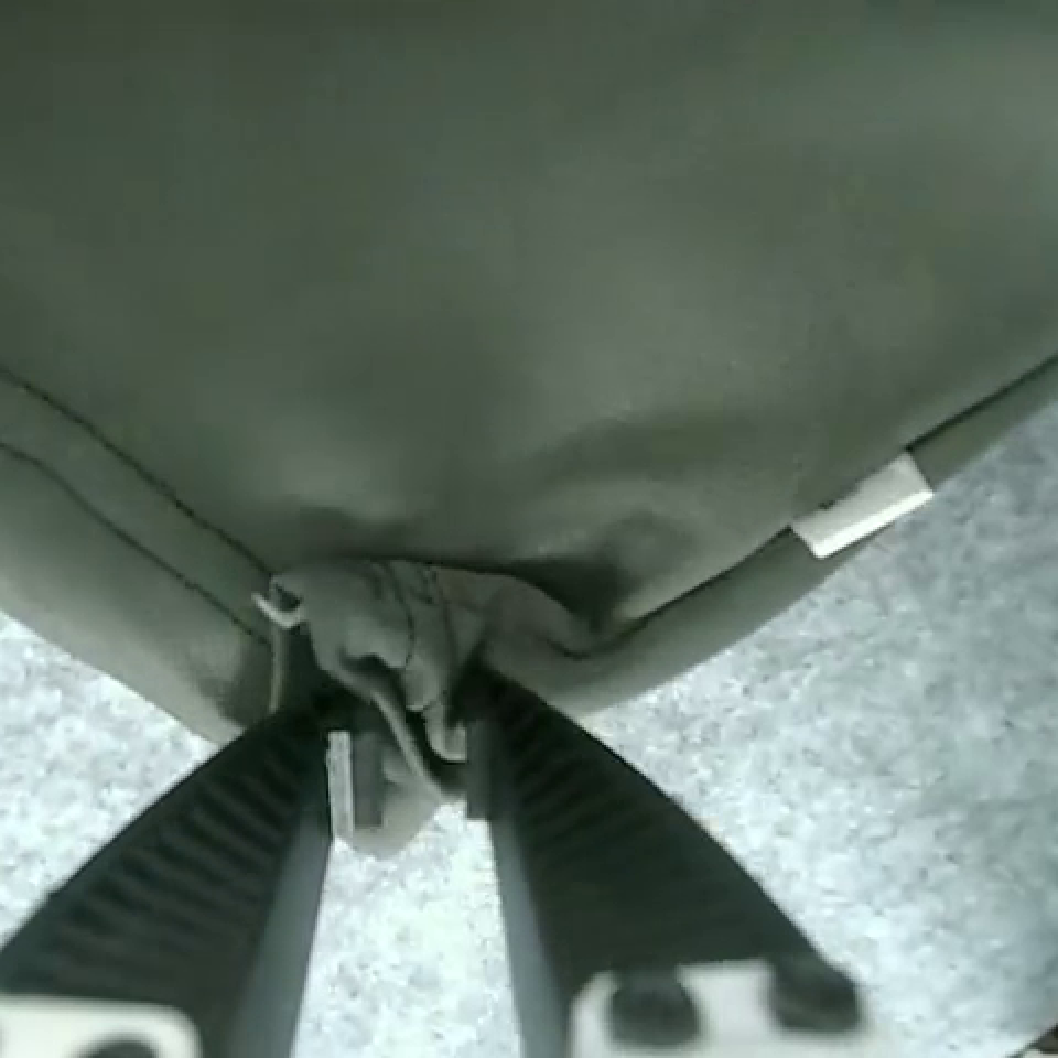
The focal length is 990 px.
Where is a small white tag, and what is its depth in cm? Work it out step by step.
Position in the image: (860, 503)
Opposite edges: (804, 546), (921, 474)
Size in pixels = √((921 − 804)² + (546 − 474)²) = 137 px
Physical size ≈ 1.8 cm
Distance from the camera = focal length × physical size / size in pixels = 990 × 1.8 / 137 = 13.0 cm
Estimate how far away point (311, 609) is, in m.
0.12
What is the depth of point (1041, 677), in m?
0.16
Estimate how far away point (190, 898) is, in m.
0.09
